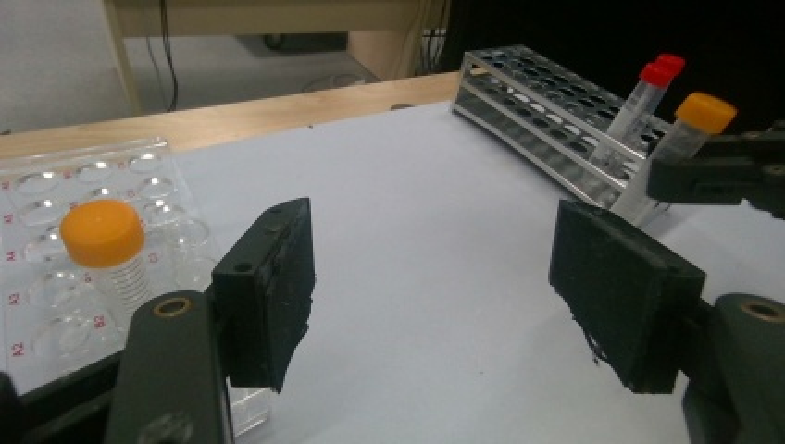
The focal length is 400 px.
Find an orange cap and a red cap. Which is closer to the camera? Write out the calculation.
Orange cap: pixel (102, 234), depth ≈ 12.1 cm
Red cap: pixel (656, 74), depth ≈ 31.1 cm
Comparison: 12.1 < 31.1
Answer: orange cap
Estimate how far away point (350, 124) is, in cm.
42.5
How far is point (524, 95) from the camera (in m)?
0.447
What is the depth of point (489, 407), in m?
0.229
